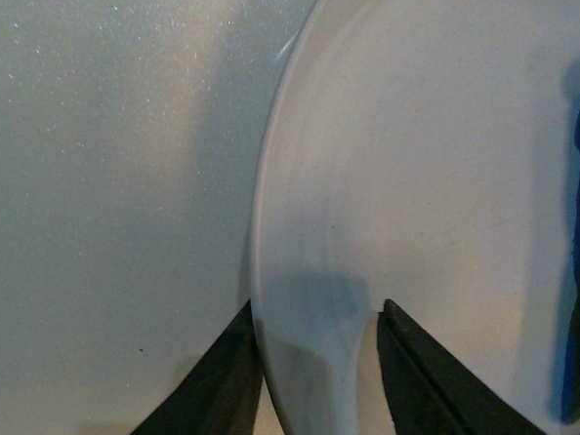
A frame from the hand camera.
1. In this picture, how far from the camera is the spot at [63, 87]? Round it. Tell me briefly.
Maybe 4 inches.
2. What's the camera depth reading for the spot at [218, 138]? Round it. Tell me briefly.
Close to 4 inches.
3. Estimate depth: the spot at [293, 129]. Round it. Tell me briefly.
The spot at [293, 129] sits about 4 inches away.
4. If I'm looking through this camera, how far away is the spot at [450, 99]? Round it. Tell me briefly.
4 inches.
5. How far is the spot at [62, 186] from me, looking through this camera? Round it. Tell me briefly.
Approximately 4 inches.
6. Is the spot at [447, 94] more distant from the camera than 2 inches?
Yes.
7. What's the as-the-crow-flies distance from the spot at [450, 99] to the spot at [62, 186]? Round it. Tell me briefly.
About 4 inches, straight-line.
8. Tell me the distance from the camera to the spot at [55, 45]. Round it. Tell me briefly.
Looks like 4 inches.
